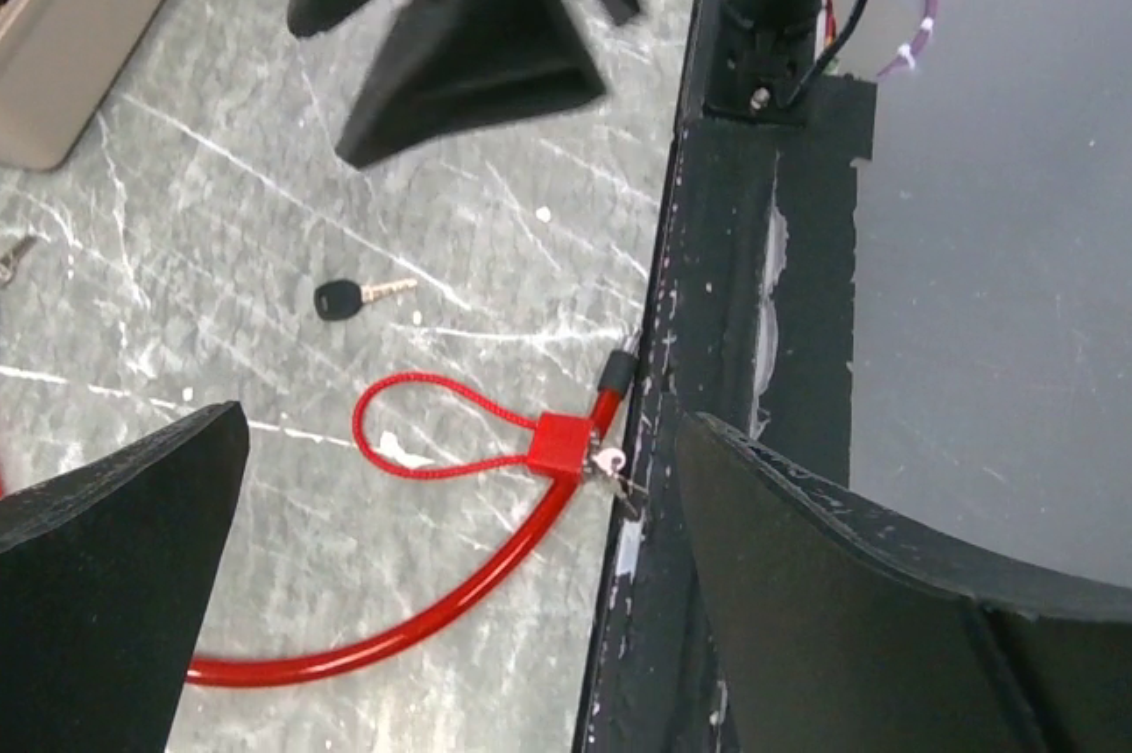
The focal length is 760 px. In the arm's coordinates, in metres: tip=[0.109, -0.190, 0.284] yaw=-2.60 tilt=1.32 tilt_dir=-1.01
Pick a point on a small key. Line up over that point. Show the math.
Small key: pixel (340, 298)
Where the gripper would land: (500, 591)
Offset right in the picture ≈ -0.099 m
Offset up in the picture ≈ 0.169 m
Picture right, in the arm's axes = (cos(yaw), sin(yaw)) = (cos(-2.60), sin(-2.60)) = (-0.857, -0.516)
Picture up, in the arm's axes = (-sin(yaw), cos(yaw)) = (0.516, -0.857)
Move = offset right × picture right + offset up × picture up = -0.099 × (-0.857, -0.516) + 0.169 × (0.516, -0.857) = (0.172, -0.094) m
New position = tip + move = (0.109, -0.190) + (0.172, -0.094) = (0.281, -0.284) m
Distance to move = √(0.172² + (-0.094)²) = 0.196 m
Lined up before the move (within 0.02 m)? 0.196 ≥ 0.02, so no
